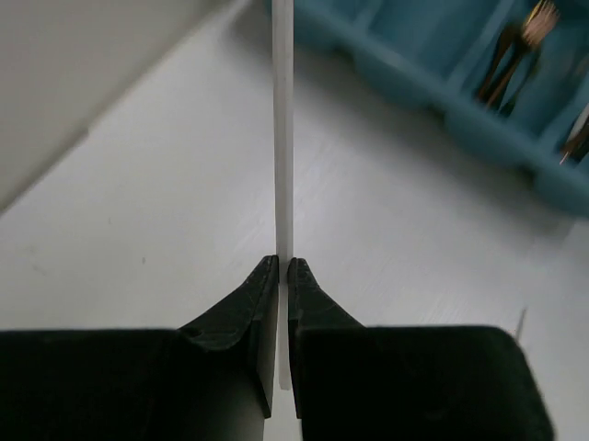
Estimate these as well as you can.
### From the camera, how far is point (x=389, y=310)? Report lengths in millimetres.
377 millimetres

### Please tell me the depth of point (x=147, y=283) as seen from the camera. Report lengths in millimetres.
352 millimetres

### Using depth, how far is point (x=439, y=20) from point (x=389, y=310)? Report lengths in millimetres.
361 millimetres

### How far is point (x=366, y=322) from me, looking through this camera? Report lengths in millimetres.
371 millimetres

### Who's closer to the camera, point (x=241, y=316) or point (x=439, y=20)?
point (x=241, y=316)

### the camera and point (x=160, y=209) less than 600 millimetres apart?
yes

